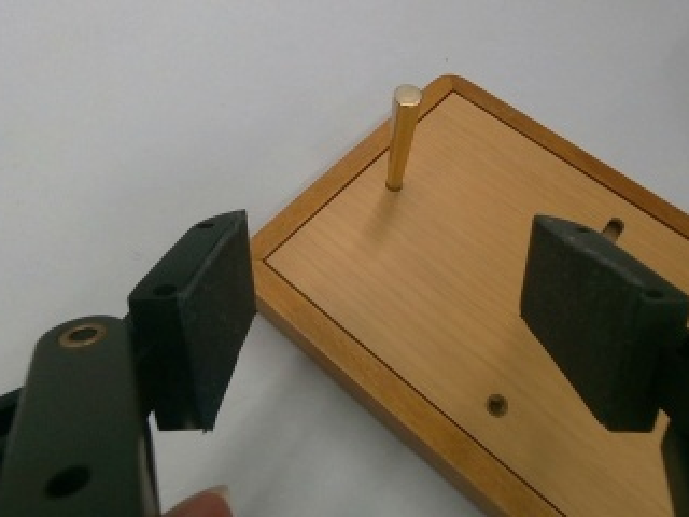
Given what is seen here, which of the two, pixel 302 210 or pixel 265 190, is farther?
pixel 265 190

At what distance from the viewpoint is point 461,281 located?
0.470 feet

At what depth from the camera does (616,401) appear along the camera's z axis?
0.256ft

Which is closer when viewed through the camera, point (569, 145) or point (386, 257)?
point (386, 257)

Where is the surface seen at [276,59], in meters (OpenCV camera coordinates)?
(-0.031, -0.092, 0.216)

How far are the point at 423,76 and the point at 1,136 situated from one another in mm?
178

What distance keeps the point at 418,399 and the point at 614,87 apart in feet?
0.614

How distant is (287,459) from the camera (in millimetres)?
136

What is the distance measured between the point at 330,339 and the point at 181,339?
67mm

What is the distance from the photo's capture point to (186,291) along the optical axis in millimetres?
73

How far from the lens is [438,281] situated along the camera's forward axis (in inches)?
5.64

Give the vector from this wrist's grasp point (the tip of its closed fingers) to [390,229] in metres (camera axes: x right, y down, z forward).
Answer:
(0.007, -0.005, 0.044)

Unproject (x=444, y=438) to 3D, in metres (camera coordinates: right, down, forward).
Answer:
(0.026, 0.047, 0.122)

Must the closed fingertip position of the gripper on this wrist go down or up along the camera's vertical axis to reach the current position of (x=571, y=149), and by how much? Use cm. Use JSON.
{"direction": "up", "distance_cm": 3.6}

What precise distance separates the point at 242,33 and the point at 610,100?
177 millimetres

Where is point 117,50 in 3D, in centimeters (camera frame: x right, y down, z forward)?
(-10.3, -9.4, 21.4)

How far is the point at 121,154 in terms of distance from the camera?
0.186 m

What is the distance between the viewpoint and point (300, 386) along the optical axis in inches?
5.78

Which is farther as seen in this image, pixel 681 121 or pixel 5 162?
pixel 681 121

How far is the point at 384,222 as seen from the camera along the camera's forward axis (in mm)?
153

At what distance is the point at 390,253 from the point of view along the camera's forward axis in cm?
14.8

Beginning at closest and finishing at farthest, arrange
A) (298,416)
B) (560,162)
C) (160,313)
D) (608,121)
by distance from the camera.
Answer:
(160,313) < (298,416) < (560,162) < (608,121)

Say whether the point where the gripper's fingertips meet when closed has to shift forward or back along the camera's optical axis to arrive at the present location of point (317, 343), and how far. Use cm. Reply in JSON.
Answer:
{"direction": "forward", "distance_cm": 2.8}

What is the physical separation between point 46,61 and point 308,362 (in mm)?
179

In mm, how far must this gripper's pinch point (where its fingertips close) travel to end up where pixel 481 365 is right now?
52

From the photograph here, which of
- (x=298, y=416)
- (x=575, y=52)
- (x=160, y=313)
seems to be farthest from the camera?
(x=575, y=52)
